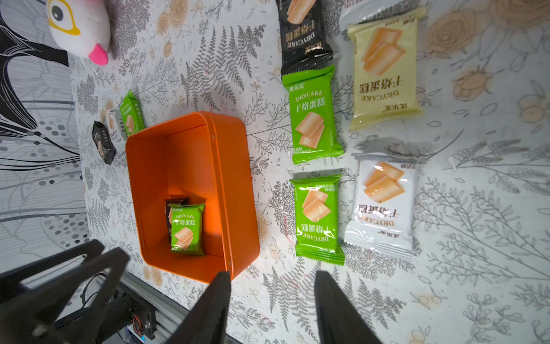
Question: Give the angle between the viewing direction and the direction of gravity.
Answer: 30°

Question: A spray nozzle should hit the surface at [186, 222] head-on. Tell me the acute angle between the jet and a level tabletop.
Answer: 65°

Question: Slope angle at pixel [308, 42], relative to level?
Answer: 3°

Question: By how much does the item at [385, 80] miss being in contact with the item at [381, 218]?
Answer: 2.0 cm

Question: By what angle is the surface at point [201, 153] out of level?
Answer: 2°

